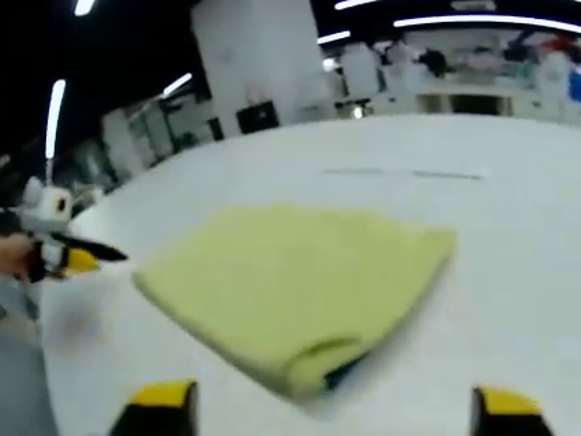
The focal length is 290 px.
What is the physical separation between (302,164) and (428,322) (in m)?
0.508

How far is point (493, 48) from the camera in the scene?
165.74 inches

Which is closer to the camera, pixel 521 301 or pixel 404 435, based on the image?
pixel 404 435

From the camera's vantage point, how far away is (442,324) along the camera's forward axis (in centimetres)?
16.9

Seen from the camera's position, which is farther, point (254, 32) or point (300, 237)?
point (254, 32)

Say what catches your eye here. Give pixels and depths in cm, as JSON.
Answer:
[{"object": "garment", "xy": [296, 284], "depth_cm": 25.4}]

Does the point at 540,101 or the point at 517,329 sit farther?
the point at 540,101

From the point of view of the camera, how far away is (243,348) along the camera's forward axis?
7.92 inches

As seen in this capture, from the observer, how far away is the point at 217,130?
3.586m

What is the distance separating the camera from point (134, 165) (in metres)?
5.363

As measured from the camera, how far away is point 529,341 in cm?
12.6

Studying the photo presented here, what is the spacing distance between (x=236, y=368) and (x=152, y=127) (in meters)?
6.513

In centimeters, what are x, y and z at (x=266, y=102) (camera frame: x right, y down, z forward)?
(-26.3, -115.8, 270.7)

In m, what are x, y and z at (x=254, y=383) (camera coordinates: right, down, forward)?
(-0.028, 0.112, 0.172)

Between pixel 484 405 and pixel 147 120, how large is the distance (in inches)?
262.43

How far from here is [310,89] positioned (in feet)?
8.901

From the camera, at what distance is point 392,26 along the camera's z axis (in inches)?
190.80

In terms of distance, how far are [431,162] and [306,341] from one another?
40.4 cm
